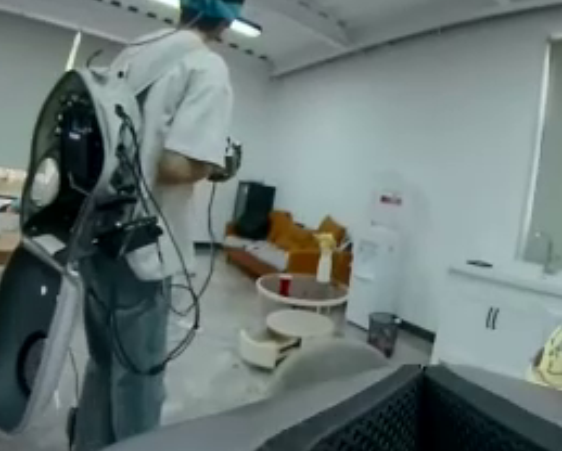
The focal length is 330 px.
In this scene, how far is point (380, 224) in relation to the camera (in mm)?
2550

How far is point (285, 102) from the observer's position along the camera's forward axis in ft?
14.624

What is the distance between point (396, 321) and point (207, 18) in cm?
200.5

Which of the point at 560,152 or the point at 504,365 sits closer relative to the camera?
the point at 504,365

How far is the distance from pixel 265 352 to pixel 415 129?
2112 millimetres

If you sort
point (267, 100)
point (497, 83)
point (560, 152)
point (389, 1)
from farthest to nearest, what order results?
point (267, 100), point (389, 1), point (497, 83), point (560, 152)

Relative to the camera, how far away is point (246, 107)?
4760 millimetres

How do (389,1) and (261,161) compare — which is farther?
(261,161)

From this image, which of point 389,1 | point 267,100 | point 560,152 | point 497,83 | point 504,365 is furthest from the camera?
point 267,100

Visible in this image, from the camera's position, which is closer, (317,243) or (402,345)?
(402,345)

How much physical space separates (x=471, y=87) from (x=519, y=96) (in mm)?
424

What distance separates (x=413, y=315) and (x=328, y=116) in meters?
2.366

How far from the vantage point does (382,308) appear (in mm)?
2529

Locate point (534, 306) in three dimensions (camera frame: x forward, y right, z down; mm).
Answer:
(1258, 1199, 435)

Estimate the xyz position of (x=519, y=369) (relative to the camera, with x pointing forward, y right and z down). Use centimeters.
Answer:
(129.9, 114.6, 78.4)

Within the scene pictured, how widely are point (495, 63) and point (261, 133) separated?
3.467m

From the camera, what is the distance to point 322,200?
3.592m

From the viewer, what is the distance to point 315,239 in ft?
10.879

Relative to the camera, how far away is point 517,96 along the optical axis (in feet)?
6.005

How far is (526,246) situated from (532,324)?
755 millimetres

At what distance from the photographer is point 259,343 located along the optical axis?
189.6 cm

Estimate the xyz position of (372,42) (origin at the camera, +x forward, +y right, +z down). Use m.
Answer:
(2.909, 0.792, -1.828)

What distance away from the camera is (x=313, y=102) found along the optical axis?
12.804 ft
